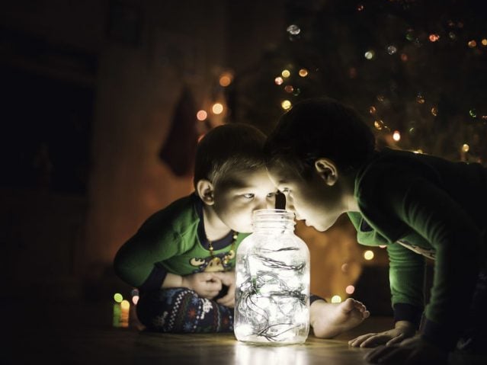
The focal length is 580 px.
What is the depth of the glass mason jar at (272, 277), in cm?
119.4
